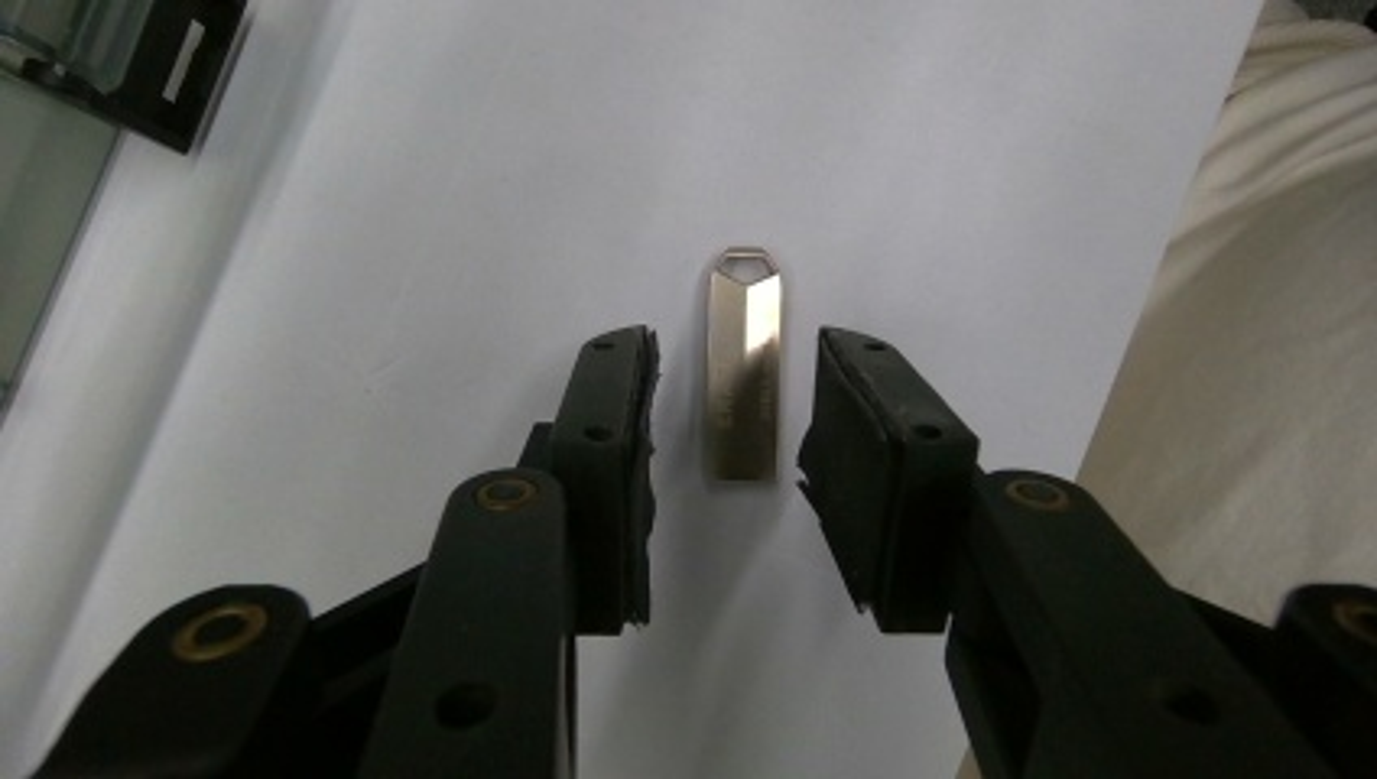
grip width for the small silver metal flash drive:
0.4 in
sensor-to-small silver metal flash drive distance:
4.6 in
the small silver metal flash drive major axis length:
1.5 in
